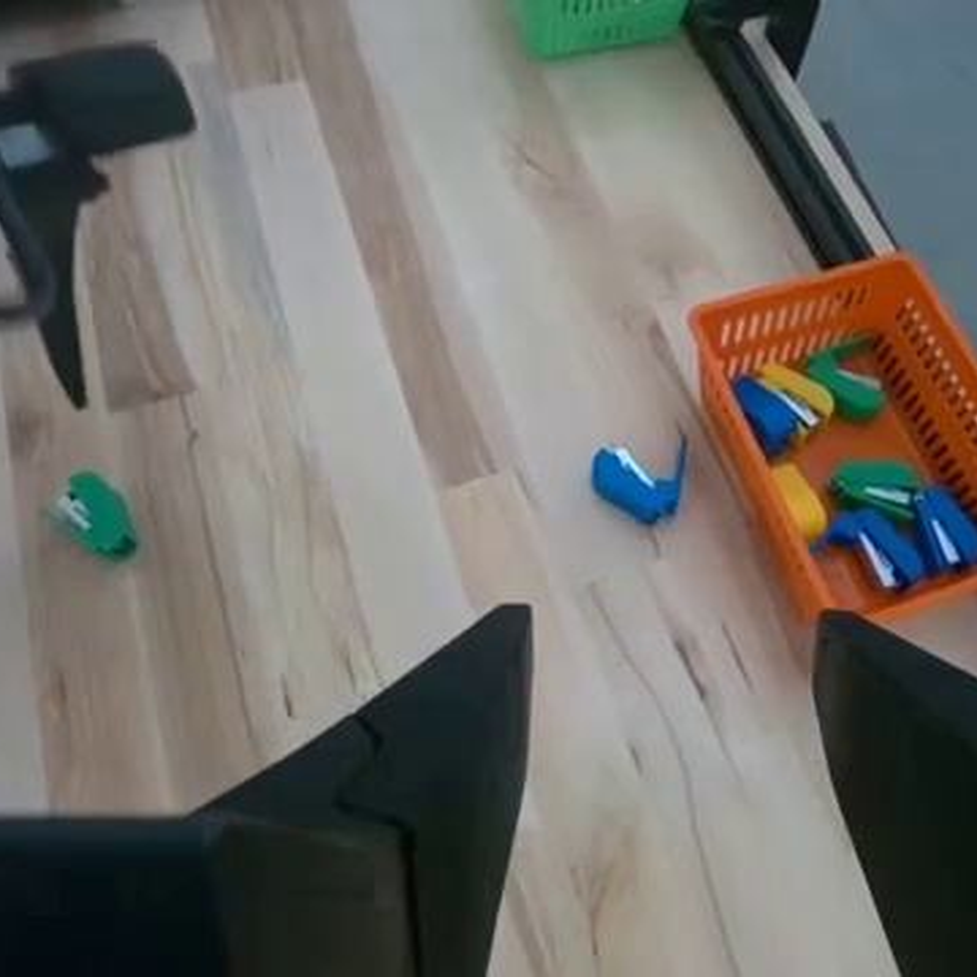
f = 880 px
How far must I translate sideways so my jaws align with the orange bin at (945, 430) (millimeters)? Answer: 150 millimetres to the right
Tell me whether the jaws would still fall short of the orange bin once pushed 500 millimetres along their axis. Answer: no
Distance, please: fingertips to the small blue V-shaped stapler remover at (641, 492). Measure in millimeters. Answer: about 279 millimetres
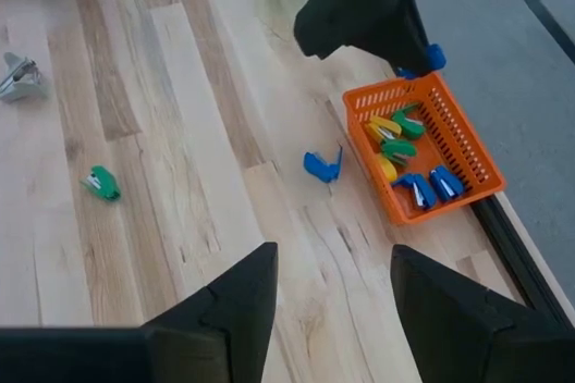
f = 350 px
How far must I translate sideways so my jaws align with the orange bin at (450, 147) (millimeters)? Answer: 153 millimetres to the right
Tell me whether the jaws would still fall short of the orange bin once pushed 200 millimetres along their axis. Answer: yes
